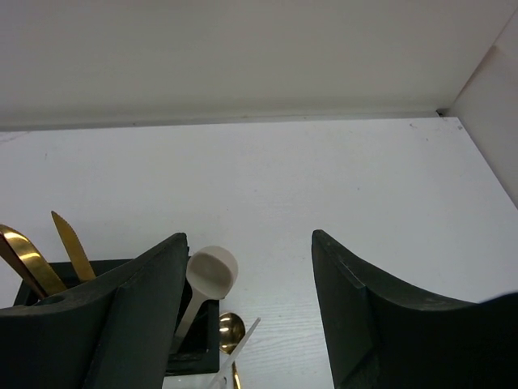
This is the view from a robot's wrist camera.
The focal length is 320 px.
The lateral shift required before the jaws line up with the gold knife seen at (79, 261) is 6.4 in left.
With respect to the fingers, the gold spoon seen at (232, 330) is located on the left.
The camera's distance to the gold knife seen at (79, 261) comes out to 11.6 in.
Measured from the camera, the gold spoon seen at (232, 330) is 15.4 in away.
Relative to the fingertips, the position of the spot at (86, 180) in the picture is higher.
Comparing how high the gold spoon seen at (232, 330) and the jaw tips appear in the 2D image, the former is lower.
